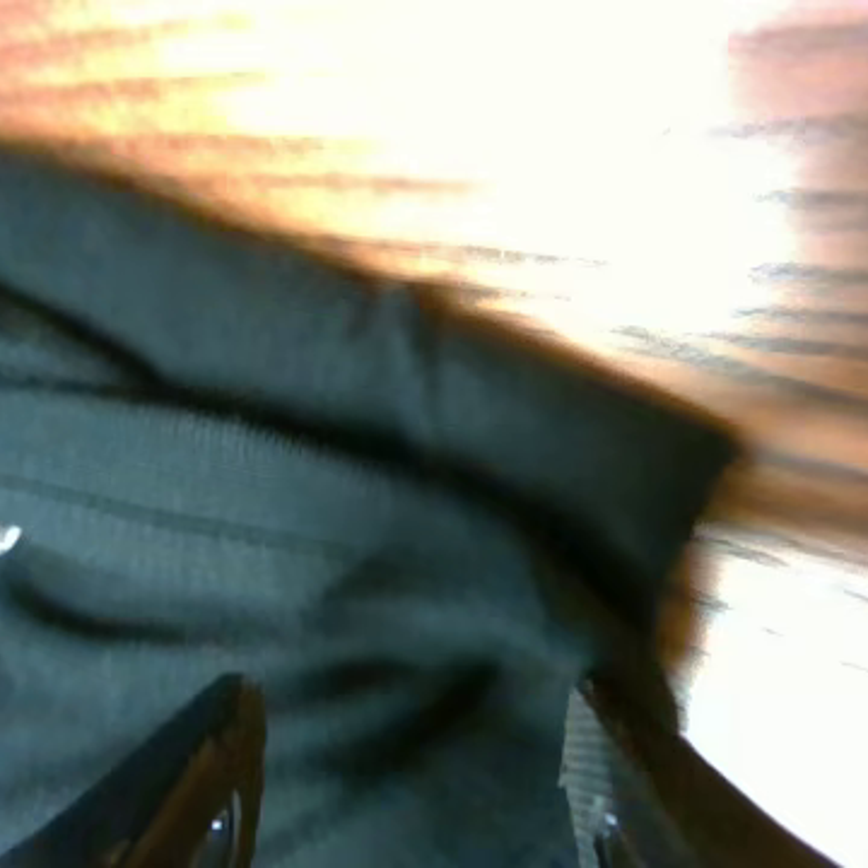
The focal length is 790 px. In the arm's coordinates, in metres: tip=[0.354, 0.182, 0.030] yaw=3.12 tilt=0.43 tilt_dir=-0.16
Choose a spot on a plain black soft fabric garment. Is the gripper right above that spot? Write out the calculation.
Plain black soft fabric garment: at (353, 507)
Where the gripper would land: (484, 608)
Error right in the image ~ -0.021 m
Error up in the image ~ 0.013 m
Image right, in the arm's axes = (cos(yaw), sin(yaw)) = (cos(3.12), sin(3.12)) = (-1.000, 0.022)
Image up, in the arm's axes = (-sin(yaw), cos(yaw)) = (-0.022, -1.000)
Move = error right * image right + error up * image up = -0.021 * (-1.000, 0.022) + 0.013 * (-0.022, -1.000) = (0.021, -0.013) m
New position = tip + move = (0.354, 0.182) + (0.021, -0.013) = (0.375, 0.169) m
Distance to move = sqrt(0.021**2 + (-0.013)**2) = 0.025 m
Lined up (within 0.02 m)? 0.025 >= 0.02, so no
